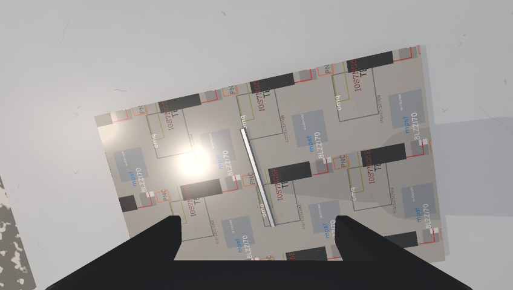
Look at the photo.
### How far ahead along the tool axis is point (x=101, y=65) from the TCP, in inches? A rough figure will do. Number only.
3

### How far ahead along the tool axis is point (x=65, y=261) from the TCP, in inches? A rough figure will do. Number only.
3

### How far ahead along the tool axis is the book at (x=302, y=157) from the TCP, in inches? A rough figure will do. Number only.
3

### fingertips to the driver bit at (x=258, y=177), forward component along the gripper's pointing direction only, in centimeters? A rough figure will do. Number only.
7

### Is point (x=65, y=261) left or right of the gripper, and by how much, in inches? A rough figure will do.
6 left

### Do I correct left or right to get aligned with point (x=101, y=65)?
left

